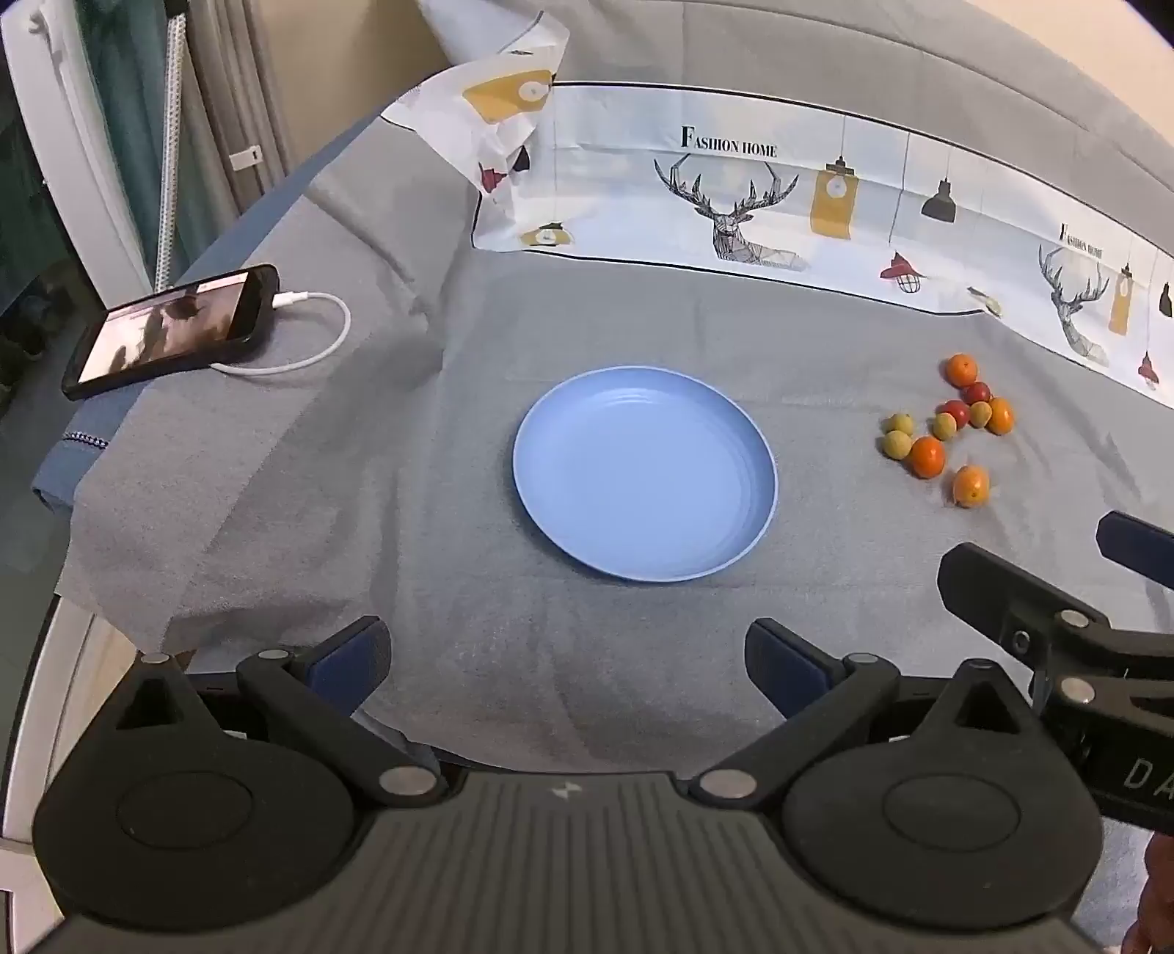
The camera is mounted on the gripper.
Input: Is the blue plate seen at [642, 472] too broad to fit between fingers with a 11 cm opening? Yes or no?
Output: Yes
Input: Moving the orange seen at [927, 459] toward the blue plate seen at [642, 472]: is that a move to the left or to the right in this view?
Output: left
